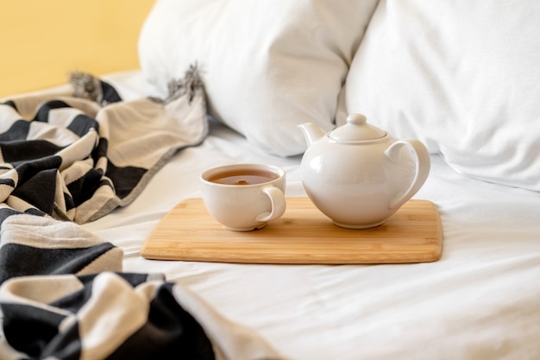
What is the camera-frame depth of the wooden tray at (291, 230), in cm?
68.3
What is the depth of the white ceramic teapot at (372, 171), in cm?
67.3
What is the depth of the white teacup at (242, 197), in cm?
68.3
